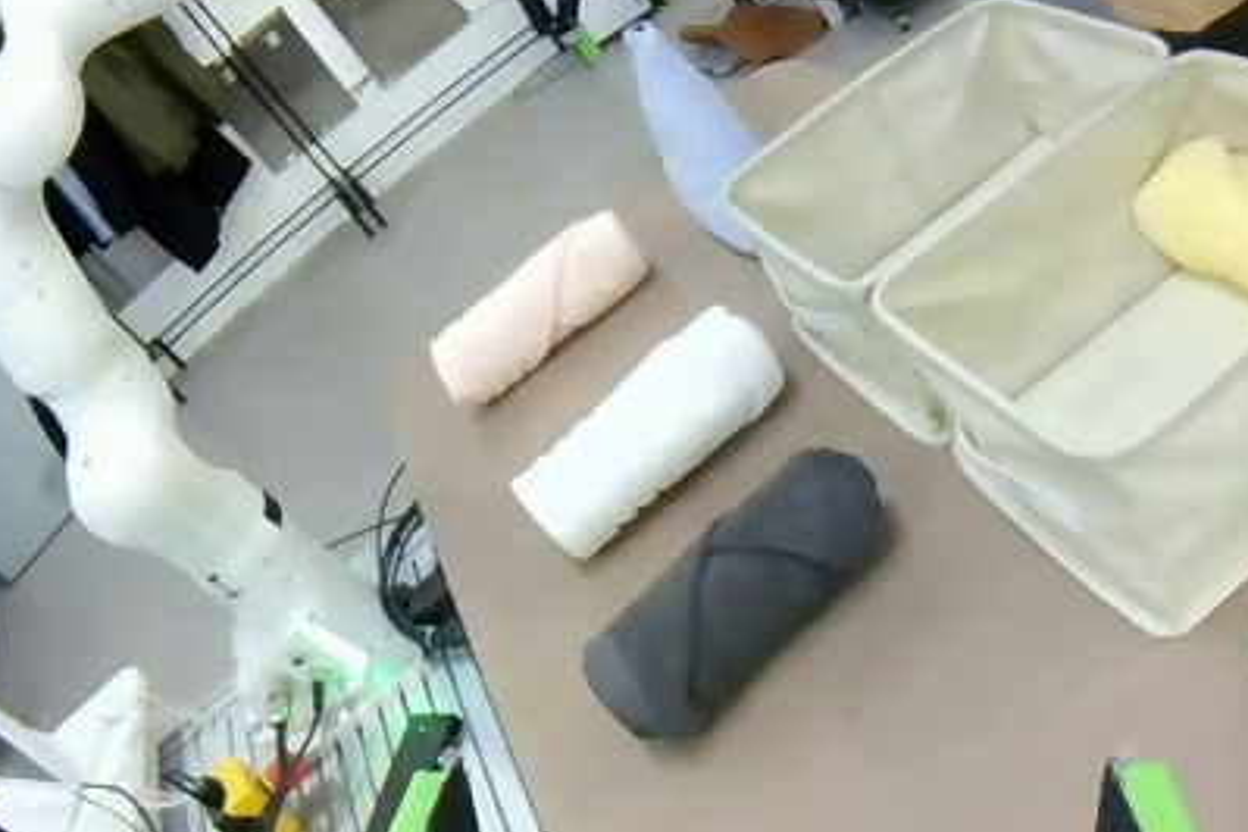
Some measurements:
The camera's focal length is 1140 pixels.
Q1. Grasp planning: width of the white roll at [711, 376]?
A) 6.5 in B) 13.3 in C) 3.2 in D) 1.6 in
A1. C

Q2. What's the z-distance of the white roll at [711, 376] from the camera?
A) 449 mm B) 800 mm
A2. B

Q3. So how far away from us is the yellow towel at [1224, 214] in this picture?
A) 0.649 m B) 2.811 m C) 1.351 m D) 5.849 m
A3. A

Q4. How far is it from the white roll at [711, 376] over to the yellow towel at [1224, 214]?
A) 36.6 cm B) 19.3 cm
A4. A

